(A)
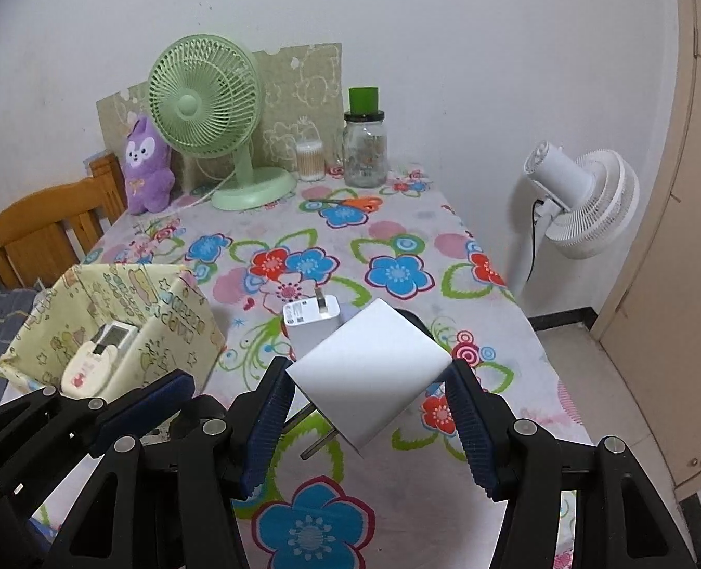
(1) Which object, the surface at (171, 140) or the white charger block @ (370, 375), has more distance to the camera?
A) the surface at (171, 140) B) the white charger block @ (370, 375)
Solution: A
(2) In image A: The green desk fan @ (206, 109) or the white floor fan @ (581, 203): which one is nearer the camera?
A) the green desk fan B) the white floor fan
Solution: A
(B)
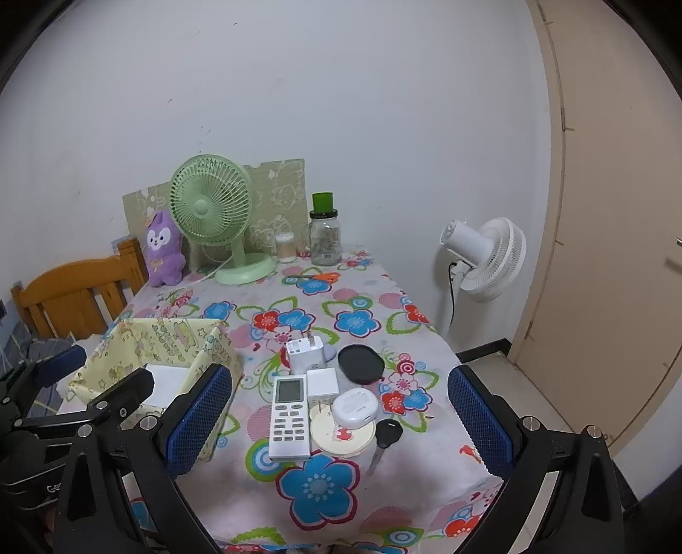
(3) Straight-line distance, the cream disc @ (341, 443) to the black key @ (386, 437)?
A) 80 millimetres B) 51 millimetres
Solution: B
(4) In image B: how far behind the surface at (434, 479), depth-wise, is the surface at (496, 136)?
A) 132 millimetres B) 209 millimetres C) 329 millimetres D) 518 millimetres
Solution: D
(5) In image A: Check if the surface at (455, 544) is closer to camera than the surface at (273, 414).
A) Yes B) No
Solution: B
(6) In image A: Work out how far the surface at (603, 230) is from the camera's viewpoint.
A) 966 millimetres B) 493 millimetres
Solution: B
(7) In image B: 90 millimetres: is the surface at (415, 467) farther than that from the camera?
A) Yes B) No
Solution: A
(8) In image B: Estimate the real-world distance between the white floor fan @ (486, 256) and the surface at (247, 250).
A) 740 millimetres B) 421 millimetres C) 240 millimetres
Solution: A
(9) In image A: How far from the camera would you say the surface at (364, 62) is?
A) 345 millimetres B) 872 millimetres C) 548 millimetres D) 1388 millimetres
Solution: C
